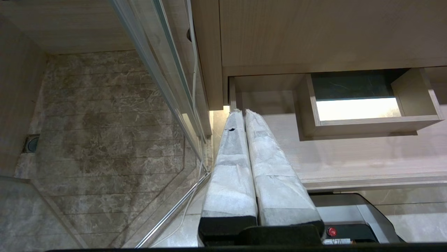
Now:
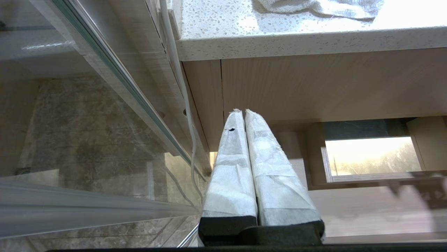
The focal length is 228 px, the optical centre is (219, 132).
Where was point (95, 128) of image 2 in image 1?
[101, 98]
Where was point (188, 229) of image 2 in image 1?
[189, 186]
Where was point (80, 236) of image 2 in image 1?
[87, 193]
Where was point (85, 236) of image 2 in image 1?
[92, 193]
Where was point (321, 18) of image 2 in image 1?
out of view
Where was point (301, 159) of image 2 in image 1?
[293, 114]
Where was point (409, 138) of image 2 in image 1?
[394, 98]
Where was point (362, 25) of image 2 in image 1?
out of view
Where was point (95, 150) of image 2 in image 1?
[101, 117]
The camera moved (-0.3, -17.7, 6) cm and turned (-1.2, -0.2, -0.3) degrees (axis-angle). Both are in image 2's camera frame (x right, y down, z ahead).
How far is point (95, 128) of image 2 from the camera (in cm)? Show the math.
Same point in image 1: (101, 98)
Lens distortion: small
Without the rotation = (101, 98) rotated by (1.2, 0.2, 0.3) degrees = (102, 93)
Parallax in y = 93 - 128 = -35 px
Pixels from centre = 93 - 132 = -39 px
Depth = (focal length * move down - pixels from centre * move ahead) / parallax = (228 * (-17.7) - (-39) * 6) / (-35) = (-4035.6 - (-234)) / (-35) = -3801.6 / (-35) = 108.6 cm
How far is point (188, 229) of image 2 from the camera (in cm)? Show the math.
Same point in image 1: (189, 186)
Lens distortion: small
Without the rotation = (189, 186) rotated by (1.2, 0.2, 0.3) degrees = (190, 181)
Parallax in y = 181 - 229 = -48 px
Pixels from centre = 181 - 132 = 49 px
Depth = (focal length * move down - pixels from centre * move ahead) / parallax = (228 * (-17.7) - 49 * 6) / (-48) = (-4035.6 - 294) / (-48) = -4329.6 / (-48) = 90.2 cm
